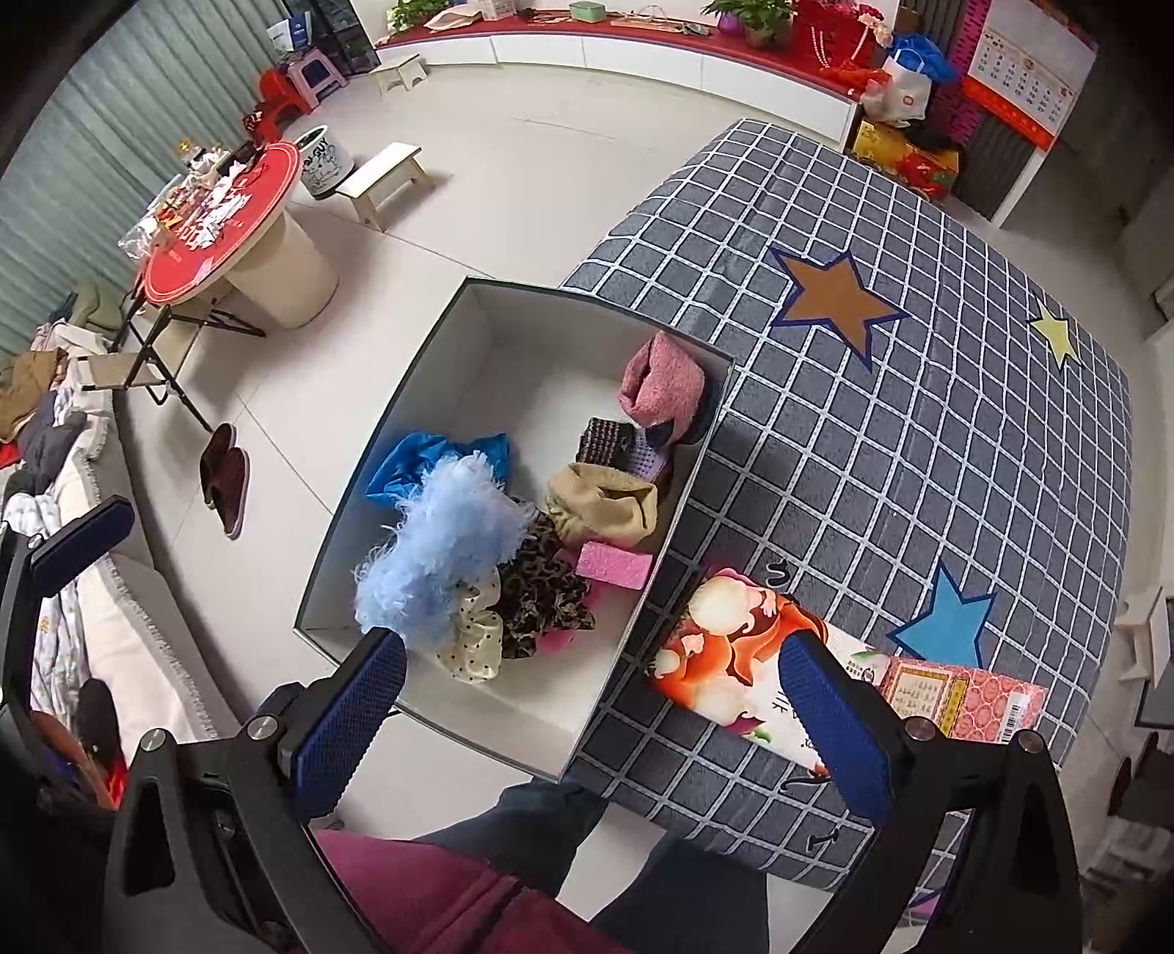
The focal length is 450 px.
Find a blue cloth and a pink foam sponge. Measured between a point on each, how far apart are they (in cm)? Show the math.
Blue cloth: pixel (401, 472), depth ≈ 26.8 cm
Pink foam sponge: pixel (601, 561), depth ≈ 27.3 cm
Offset across the image ≈ 13.7 cm
Depth offset = 27.3 − 26.8 = 0.5 cm
Total distance = √(offset across the image² + depth offset²) = √(13.7² + 0.5²) = 13.7 cm
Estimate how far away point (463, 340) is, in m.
0.325
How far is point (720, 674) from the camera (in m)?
0.250
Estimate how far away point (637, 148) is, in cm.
115.2
